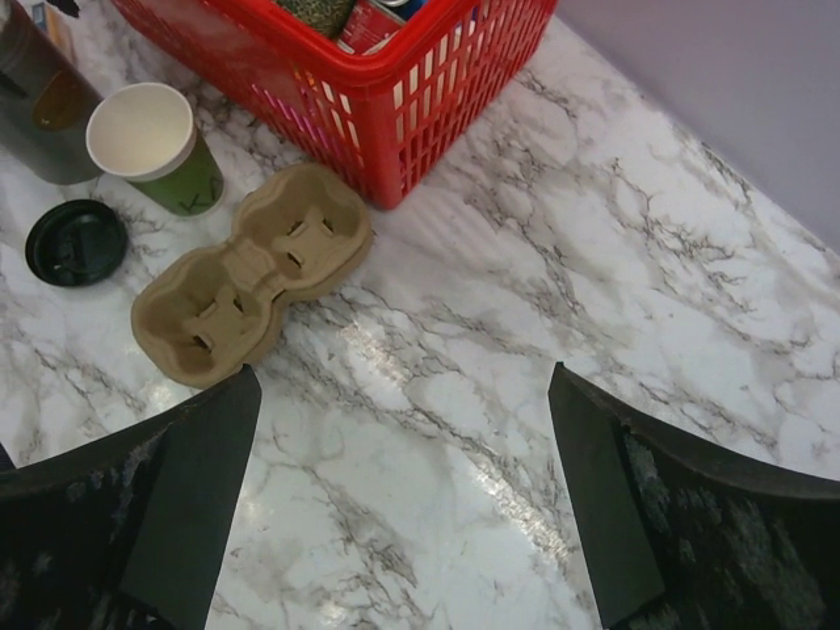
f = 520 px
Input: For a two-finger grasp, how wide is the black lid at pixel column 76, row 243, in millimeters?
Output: 93 millimeters.
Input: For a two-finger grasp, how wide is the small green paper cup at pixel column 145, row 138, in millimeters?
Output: 75 millimeters.
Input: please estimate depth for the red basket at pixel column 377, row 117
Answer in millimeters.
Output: 334 millimeters.
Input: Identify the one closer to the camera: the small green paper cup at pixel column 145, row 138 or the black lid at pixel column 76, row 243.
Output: The small green paper cup.
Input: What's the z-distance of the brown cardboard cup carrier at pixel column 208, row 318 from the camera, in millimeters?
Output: 462 millimeters.
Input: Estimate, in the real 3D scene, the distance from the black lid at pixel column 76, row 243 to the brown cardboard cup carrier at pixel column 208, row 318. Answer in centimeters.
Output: 17.3 centimeters.
